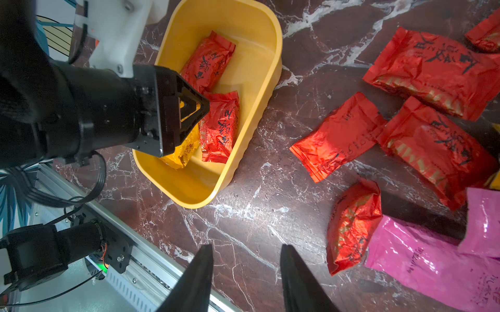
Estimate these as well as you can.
Operator: Is the red sachet at 346,134 past the 0.3 m mark from the gripper's fingertips when measured in a straight line?
[A] Yes [B] No
Robot: B
Operator: Measured from the red sachet at 346,134, is the red tea bag at 424,66 up or down in the camera frame?
[A] down [B] up
Robot: B
Operator: To put the red sachet at 346,134 where the red tea bag at 424,66 is, should it go right or left in the photo?
[A] right [B] left
Robot: A
